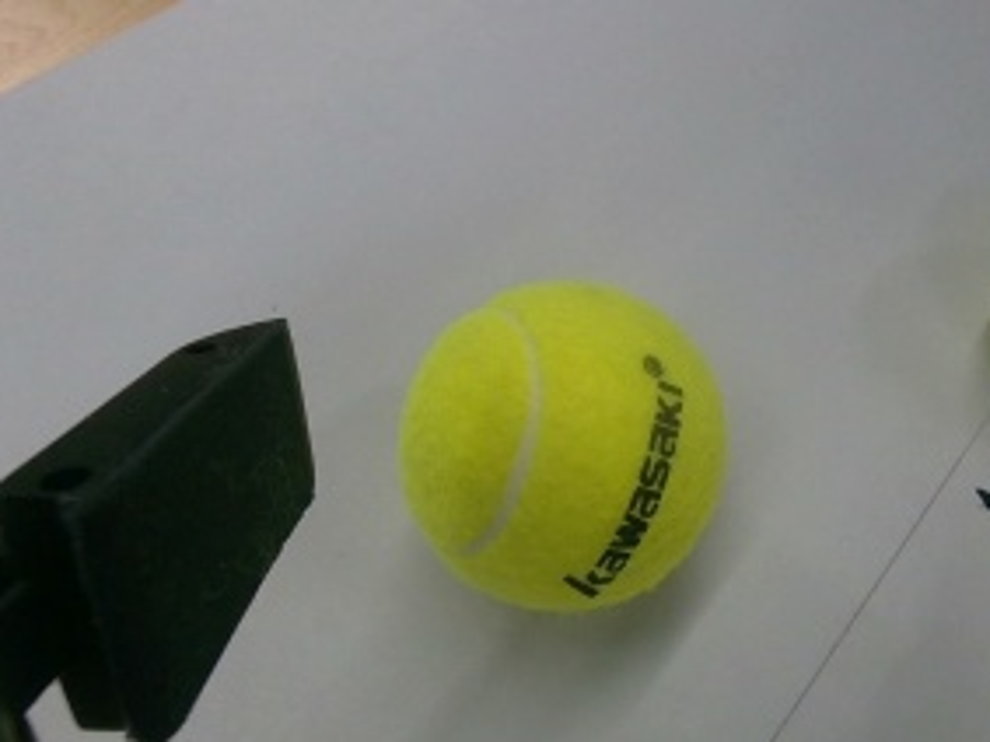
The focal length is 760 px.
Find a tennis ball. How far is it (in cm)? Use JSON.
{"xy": [561, 425], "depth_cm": 12.7}
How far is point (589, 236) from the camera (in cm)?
22.7
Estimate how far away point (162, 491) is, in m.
0.067
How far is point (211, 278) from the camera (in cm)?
21.1
